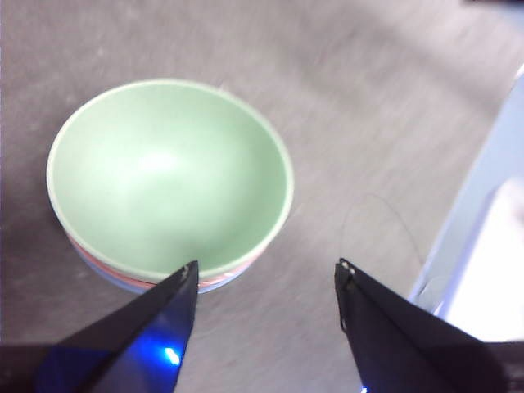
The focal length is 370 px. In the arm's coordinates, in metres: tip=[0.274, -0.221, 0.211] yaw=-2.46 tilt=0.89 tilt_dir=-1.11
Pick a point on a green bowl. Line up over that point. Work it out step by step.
Green bowl: at (169, 175)
Going straight down, the gripper lands at: (205, 345)
Offset right in the picture: about -0.046 m
Offset up in the picture: about 0.135 m
Picture right, in the arm's axes = (cos(yaw), sin(yaw)) = (cos(-2.46), sin(-2.46)) = (-0.777, -0.630)
Picture up, in the arm's axes = (-sin(yaw), cos(yaw)) = (0.630, -0.777)
Move = offset right * picture right + offset up * picture up = -0.046 * (-0.777, -0.630) + 0.135 * (0.630, -0.777) = (0.121, -0.076) m
Goal = tip + move = (0.274, -0.221) + (0.121, -0.076) = (0.395, -0.297) m
Distance to move = sqrt(0.121^2 + (-0.076)^2) = 0.143 m
Lined up to begin with (within 0.02 m)? 0.143 >= 0.02, so no
